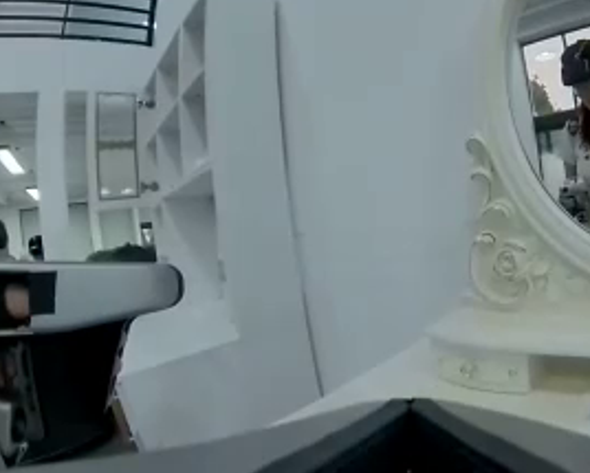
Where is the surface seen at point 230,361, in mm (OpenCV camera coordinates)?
(-201, 364, 986)

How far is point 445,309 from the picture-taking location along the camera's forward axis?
0.653 metres

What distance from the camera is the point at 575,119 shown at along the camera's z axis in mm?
379

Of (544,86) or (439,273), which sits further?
(439,273)

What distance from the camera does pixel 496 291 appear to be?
1.646ft

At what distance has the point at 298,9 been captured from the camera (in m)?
0.982

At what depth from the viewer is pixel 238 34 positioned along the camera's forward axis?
3.342 feet

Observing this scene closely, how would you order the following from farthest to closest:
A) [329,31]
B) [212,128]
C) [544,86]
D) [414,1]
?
1. [212,128]
2. [329,31]
3. [414,1]
4. [544,86]

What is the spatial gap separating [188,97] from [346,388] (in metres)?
1.100

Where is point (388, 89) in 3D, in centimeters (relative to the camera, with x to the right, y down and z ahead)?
(20.1, -34.5, 71.0)

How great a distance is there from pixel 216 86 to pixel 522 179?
2.917 feet

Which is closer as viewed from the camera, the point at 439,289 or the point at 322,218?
the point at 439,289

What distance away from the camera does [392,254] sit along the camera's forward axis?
763mm

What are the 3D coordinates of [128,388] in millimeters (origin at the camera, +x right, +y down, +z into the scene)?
(-444, 379, 834)

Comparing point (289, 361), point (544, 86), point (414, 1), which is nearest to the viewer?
point (544, 86)

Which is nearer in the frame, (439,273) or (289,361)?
(439,273)

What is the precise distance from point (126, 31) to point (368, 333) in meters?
3.405

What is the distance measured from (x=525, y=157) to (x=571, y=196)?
0.100 metres

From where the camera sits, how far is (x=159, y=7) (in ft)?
9.107

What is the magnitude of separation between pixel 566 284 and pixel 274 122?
95.6 centimetres

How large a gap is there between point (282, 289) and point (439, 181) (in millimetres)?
633

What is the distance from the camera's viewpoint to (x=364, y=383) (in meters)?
0.558

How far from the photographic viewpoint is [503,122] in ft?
1.486
